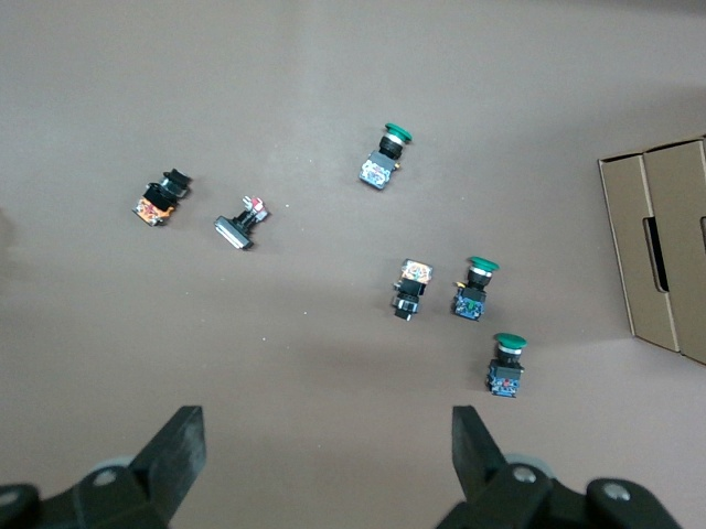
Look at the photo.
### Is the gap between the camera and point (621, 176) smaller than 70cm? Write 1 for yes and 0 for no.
1

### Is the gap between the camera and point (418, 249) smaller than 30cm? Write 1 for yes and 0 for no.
0

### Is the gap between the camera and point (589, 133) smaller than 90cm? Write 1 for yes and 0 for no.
1

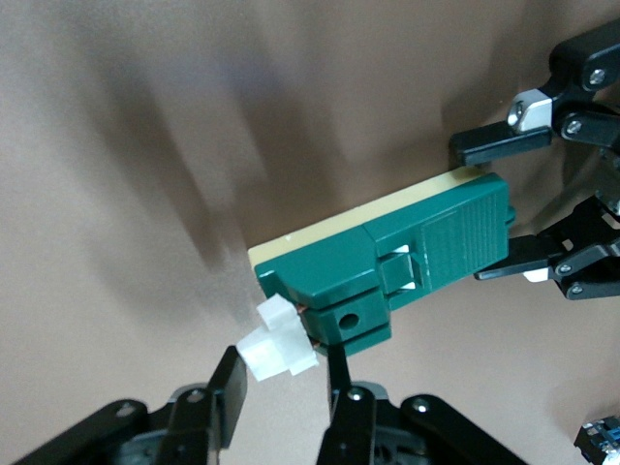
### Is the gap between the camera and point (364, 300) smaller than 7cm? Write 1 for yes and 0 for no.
0

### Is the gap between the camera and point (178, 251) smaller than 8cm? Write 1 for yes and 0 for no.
0

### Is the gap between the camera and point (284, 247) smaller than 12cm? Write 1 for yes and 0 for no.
0

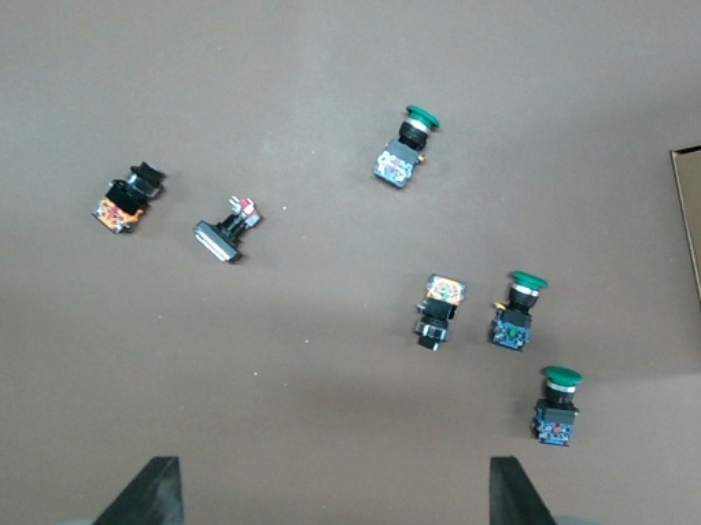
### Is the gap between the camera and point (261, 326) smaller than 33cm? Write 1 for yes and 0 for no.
0

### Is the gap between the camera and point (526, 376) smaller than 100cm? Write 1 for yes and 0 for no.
1

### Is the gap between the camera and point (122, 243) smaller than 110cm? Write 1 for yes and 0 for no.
1

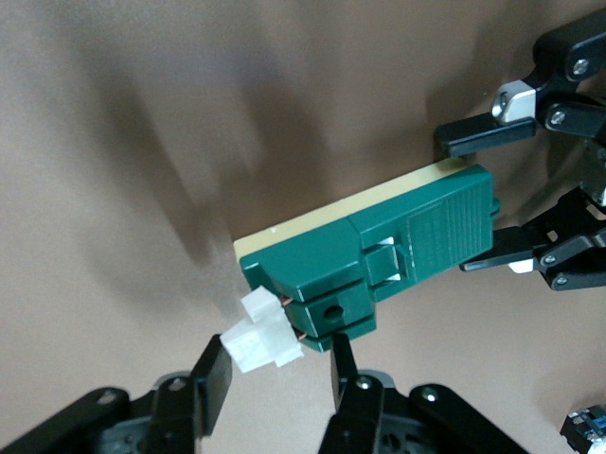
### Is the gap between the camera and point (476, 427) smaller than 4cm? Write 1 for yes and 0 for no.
0

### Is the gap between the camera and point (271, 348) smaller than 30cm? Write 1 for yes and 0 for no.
1

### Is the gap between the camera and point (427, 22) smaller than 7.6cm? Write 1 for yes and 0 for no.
0

